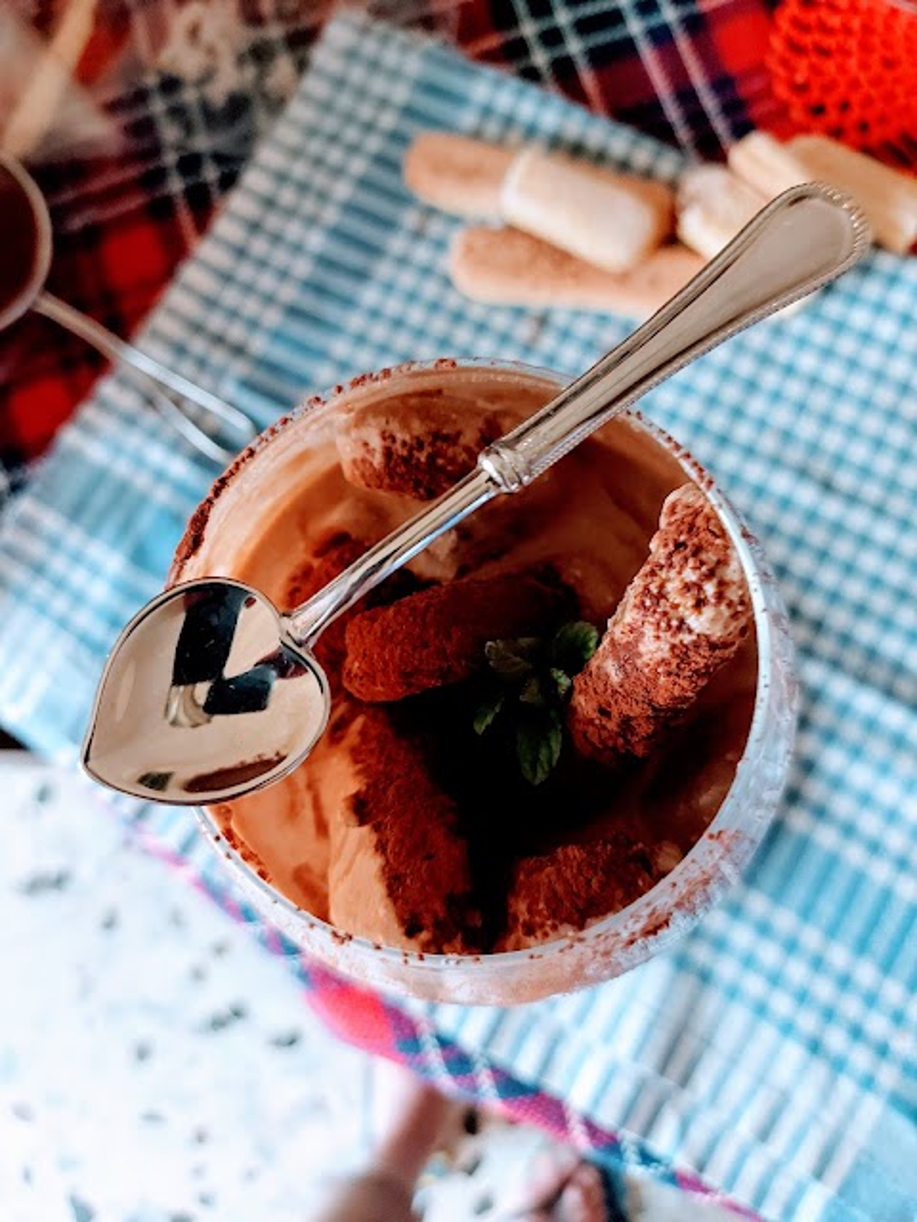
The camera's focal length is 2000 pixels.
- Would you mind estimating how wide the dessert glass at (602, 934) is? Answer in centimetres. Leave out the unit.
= 10.0
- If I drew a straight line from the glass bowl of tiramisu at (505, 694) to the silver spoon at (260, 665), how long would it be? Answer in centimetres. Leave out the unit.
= 3.9
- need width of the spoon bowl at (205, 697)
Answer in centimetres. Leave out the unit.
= 3.3
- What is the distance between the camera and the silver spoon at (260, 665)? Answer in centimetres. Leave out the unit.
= 30.4
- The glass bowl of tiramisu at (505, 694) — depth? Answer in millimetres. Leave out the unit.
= 313
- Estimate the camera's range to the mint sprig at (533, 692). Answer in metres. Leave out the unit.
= 0.310
